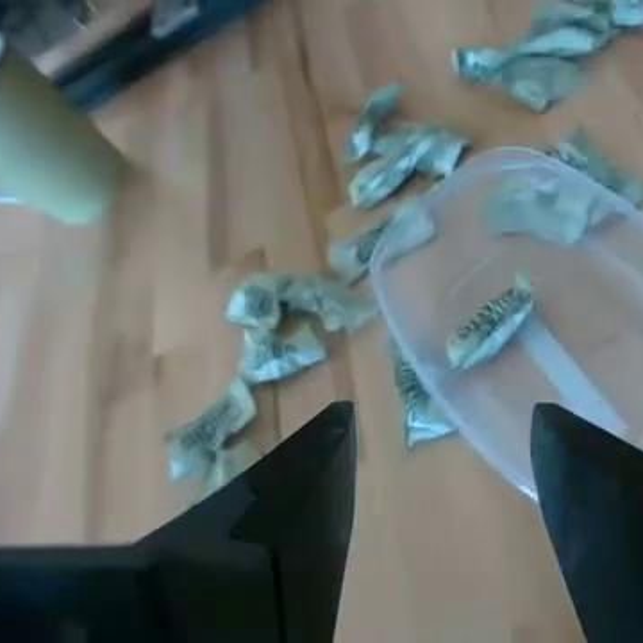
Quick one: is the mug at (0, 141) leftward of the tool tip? Yes.
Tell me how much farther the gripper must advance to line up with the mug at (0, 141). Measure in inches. 12.2 inches.
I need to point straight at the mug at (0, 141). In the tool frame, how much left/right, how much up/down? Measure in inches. 10.9 inches to the left; 1.6 inches up.
